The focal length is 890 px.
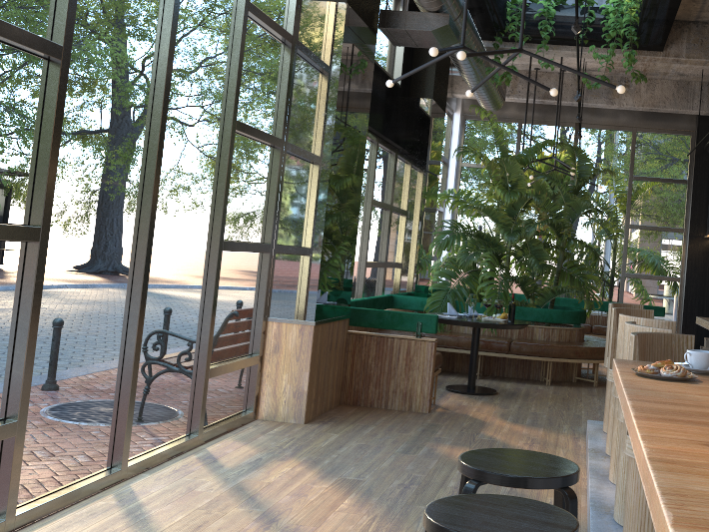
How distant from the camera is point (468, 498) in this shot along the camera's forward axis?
8.27 ft

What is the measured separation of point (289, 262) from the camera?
7.03m

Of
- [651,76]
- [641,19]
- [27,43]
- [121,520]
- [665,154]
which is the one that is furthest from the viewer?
[665,154]

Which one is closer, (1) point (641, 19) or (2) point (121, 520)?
(2) point (121, 520)

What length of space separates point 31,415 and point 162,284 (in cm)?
127

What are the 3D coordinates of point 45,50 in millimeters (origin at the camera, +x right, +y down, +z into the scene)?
(-1324, -941, 4058)

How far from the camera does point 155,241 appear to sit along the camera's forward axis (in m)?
5.34

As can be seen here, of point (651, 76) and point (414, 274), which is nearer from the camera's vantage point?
point (414, 274)

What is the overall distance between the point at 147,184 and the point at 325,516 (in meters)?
2.04

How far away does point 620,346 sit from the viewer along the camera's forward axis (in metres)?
5.01

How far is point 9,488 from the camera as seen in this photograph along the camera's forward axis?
166 inches

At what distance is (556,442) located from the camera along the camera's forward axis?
683 cm

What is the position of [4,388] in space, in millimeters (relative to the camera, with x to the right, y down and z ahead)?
(-1490, 522, 4189)

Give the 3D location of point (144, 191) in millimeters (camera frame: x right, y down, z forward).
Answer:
(-1143, -421, 5134)

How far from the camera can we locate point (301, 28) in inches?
276

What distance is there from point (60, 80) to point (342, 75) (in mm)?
3135

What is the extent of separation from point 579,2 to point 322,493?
23.7 ft

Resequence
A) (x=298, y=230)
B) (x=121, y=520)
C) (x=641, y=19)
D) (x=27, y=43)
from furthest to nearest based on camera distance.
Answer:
(x=641, y=19) → (x=298, y=230) → (x=121, y=520) → (x=27, y=43)

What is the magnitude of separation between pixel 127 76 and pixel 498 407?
4860 millimetres

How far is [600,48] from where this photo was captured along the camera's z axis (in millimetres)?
10277

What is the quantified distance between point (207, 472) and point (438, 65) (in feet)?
22.7

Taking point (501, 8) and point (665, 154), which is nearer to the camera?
point (501, 8)

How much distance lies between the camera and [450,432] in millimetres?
6988
